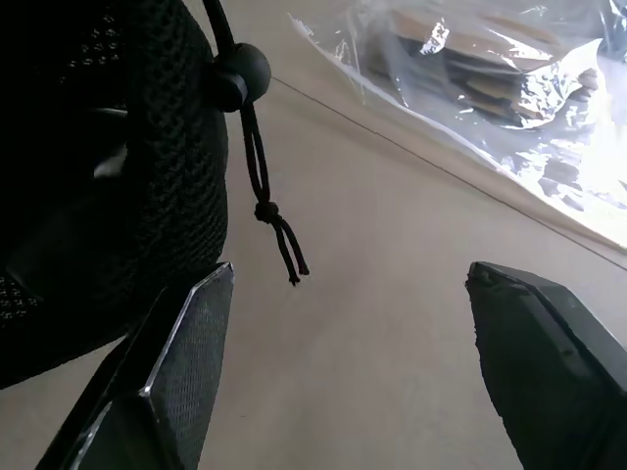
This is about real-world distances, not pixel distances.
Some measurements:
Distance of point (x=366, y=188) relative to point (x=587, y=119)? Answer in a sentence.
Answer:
The actual distance between point (x=587, y=119) and point (x=366, y=188) is close to 17.1 centimetres.
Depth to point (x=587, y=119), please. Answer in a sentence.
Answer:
The z-distance from the camera to point (x=587, y=119) is 26.9 centimetres.
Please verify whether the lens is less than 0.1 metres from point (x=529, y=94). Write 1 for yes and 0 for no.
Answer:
0
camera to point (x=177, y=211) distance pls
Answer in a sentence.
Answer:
The range from the camera to point (x=177, y=211) is 9.8 centimetres.
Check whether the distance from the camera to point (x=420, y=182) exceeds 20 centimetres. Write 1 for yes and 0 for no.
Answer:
1
